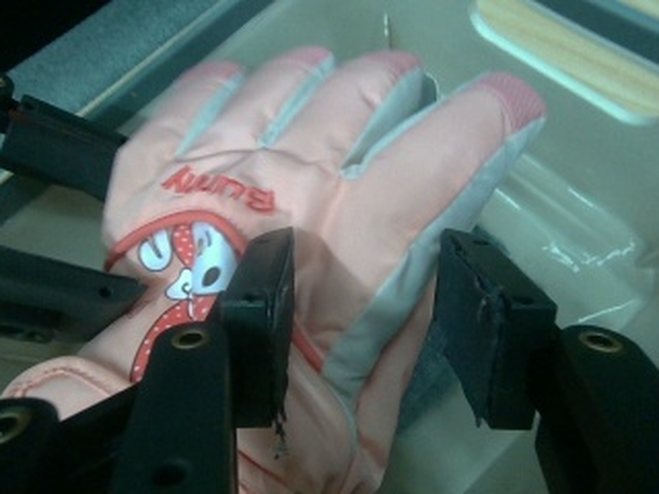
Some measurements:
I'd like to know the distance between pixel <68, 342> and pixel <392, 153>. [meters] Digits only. 0.093
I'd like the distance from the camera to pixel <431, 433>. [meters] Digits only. 0.182
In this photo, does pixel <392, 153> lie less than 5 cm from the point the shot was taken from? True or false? false
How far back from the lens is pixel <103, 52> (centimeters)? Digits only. 107.1
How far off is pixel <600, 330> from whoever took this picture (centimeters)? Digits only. 6.9
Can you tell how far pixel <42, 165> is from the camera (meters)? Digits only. 0.135
